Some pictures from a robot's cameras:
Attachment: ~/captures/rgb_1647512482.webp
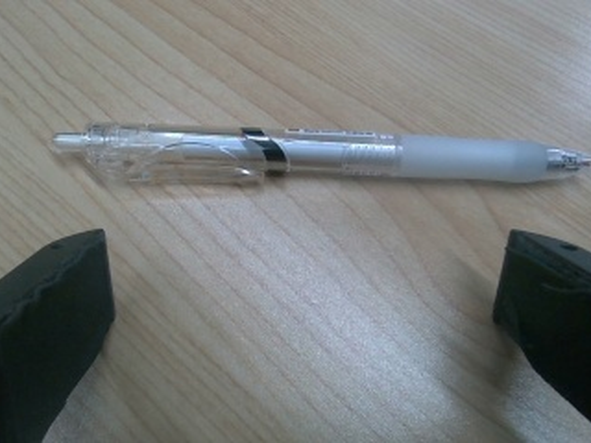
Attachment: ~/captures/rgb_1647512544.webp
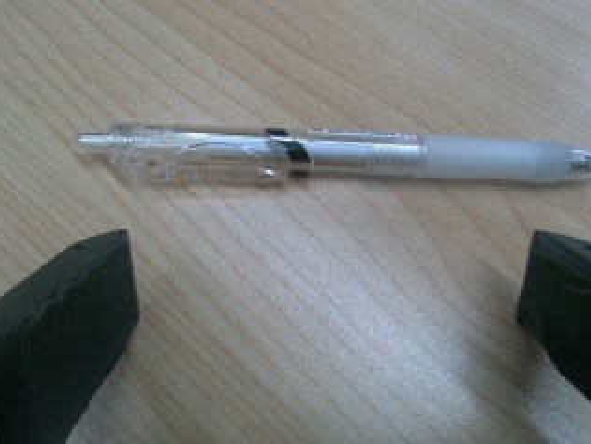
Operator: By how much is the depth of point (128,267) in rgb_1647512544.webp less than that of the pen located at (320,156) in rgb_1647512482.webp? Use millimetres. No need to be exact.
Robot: 29 mm.
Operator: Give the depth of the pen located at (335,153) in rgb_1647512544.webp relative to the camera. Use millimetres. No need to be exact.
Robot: 108 mm.
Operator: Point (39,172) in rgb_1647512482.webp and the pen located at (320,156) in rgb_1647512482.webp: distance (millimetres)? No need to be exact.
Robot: 81 mm.
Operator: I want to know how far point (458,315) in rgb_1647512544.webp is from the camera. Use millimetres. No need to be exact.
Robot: 97 mm.
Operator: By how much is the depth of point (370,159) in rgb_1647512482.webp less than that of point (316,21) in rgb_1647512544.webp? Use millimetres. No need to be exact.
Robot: 36 mm.
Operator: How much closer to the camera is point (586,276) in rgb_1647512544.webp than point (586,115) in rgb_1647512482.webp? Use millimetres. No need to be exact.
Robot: 62 mm.
